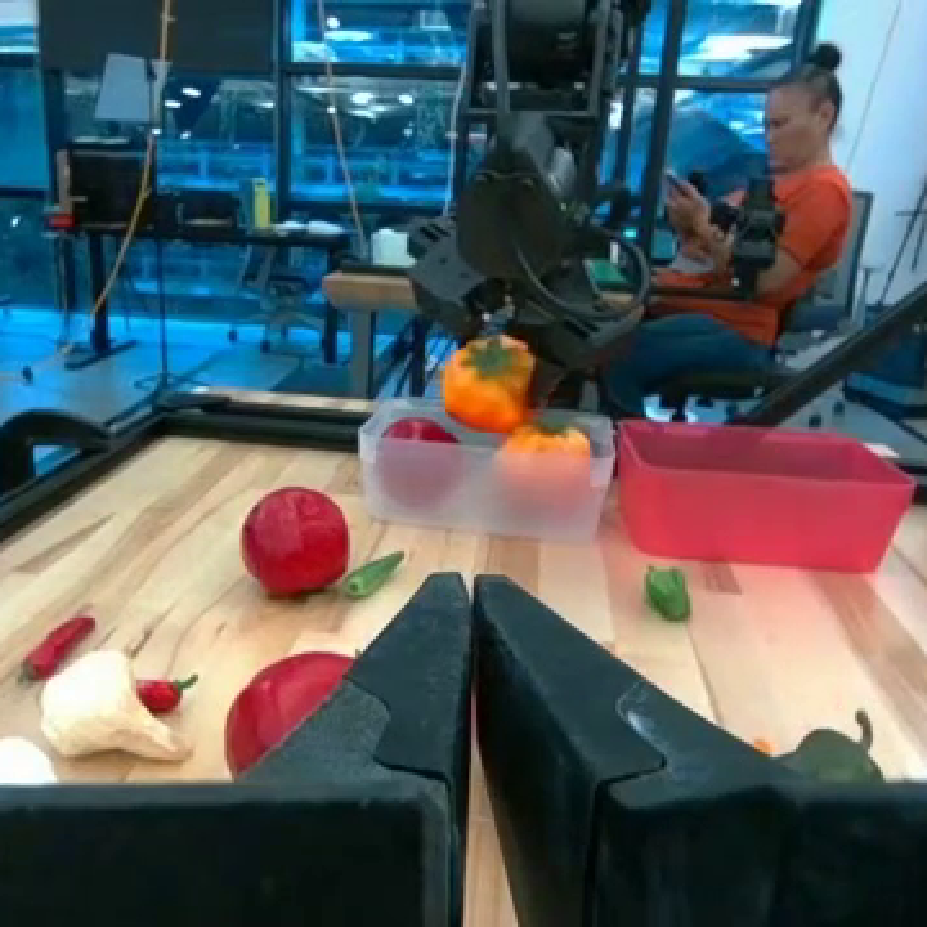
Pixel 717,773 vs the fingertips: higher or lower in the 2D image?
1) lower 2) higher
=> 1) lower
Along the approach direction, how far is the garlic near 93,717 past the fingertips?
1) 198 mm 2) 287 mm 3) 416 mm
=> 1) 198 mm
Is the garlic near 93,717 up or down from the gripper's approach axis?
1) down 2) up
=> 1) down
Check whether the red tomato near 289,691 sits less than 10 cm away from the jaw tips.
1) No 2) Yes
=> 1) No
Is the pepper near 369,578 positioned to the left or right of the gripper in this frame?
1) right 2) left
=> 2) left
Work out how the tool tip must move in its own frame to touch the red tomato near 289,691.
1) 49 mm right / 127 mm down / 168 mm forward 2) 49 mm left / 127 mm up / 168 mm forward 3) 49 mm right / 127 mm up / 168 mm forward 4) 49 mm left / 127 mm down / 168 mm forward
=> 4) 49 mm left / 127 mm down / 168 mm forward
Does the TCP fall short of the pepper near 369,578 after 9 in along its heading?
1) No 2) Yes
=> 2) Yes
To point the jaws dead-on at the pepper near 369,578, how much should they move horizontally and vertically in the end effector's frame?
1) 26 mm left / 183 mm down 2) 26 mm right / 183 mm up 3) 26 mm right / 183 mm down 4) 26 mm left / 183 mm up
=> 1) 26 mm left / 183 mm down
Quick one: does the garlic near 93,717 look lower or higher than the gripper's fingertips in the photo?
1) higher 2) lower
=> 2) lower
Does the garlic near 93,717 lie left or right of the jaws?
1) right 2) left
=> 2) left
